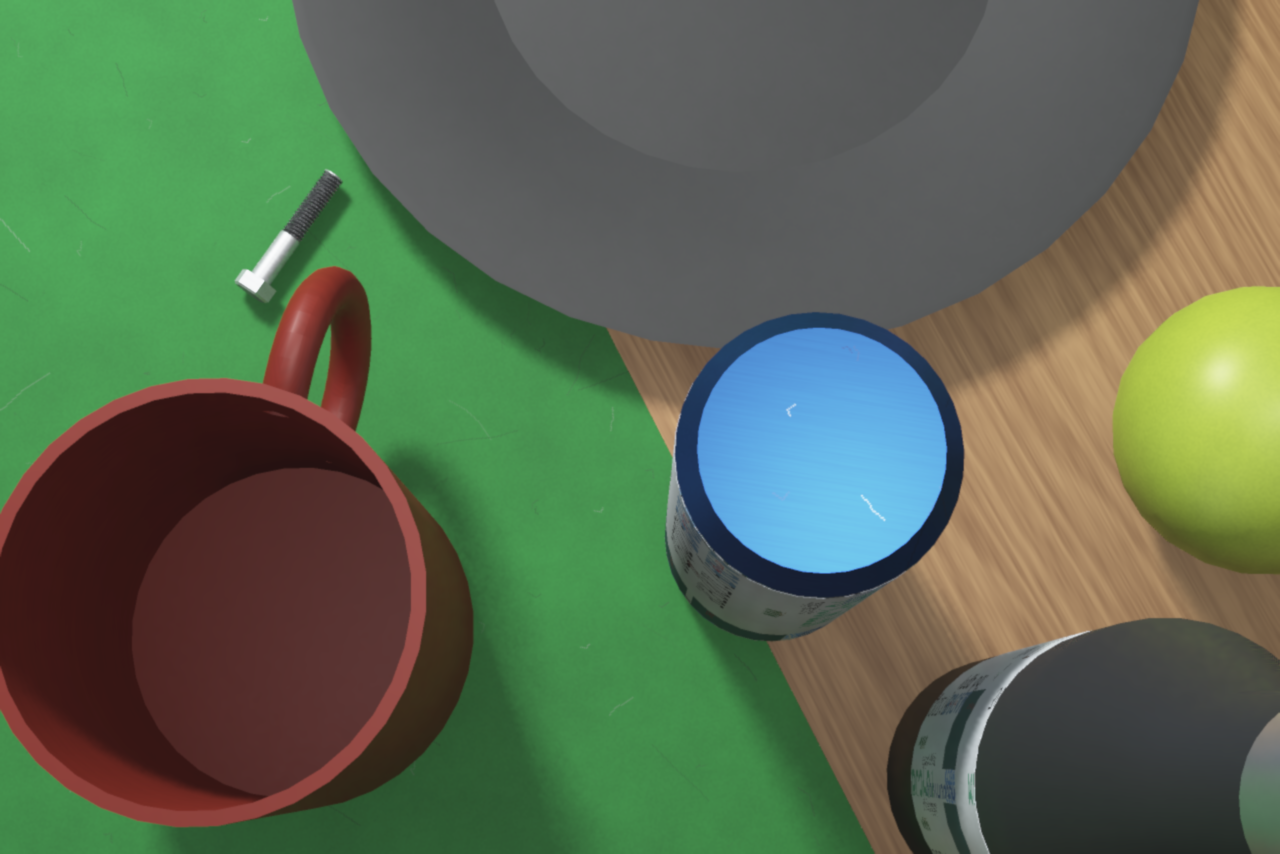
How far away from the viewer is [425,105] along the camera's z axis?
0.45 meters

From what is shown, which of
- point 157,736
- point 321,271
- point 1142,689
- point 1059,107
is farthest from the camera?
point 1059,107

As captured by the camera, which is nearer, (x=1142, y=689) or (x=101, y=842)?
(x=1142, y=689)

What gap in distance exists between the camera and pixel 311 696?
1.412 feet

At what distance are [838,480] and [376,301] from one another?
0.18 meters

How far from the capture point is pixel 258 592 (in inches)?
17.13

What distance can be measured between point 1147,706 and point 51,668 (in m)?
0.23

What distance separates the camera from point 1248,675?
26.7 centimetres

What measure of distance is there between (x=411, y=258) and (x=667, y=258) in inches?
2.73

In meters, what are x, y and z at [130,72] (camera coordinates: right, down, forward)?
(-0.138, -0.096, 0.465)

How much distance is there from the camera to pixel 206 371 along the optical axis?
17.72 inches

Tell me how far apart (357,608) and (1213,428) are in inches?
8.33

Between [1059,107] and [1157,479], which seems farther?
[1059,107]

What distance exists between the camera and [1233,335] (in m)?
0.39

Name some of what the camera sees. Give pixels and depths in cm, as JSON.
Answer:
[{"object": "bolt", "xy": [288, 240], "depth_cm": 44.9}]

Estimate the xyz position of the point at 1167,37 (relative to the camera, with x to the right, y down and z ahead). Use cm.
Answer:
(13.8, -10.2, 44.7)

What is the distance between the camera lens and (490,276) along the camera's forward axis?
1.426 feet

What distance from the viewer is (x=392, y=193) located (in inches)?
17.27
